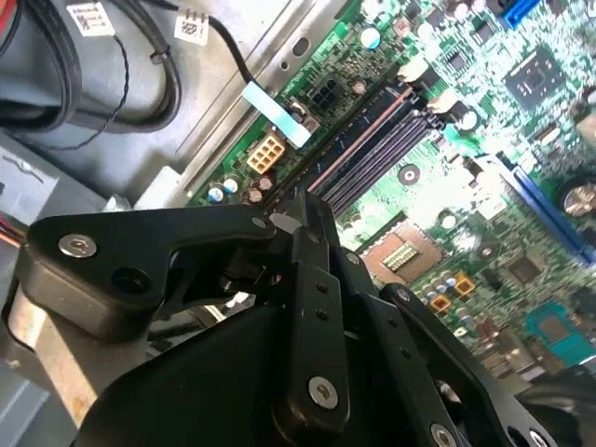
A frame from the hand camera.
Find the real distance, not the image one, between the surface at column 538, row 143 and the surface at column 299, row 311.
=> roughly 0.178 meters
Find the real distance, not the image one, between the surface at column 493, row 157 and the surface at column 539, row 29.
=> roughly 0.059 meters
Find the real distance, not the image one, between the surface at column 16, row 50 and the surface at column 26, row 299.
=> roughly 0.172 meters
Estimate depth: the surface at column 538, row 143.
=> roughly 0.191 meters
Tell me which of the surface at column 16, row 50 and the surface at column 294, row 391 sits nearer to the lens.
=> the surface at column 294, row 391
Is the surface at column 299, row 311 farther from the camera than the surface at column 539, row 29, or is it the other way around?
=> the surface at column 539, row 29
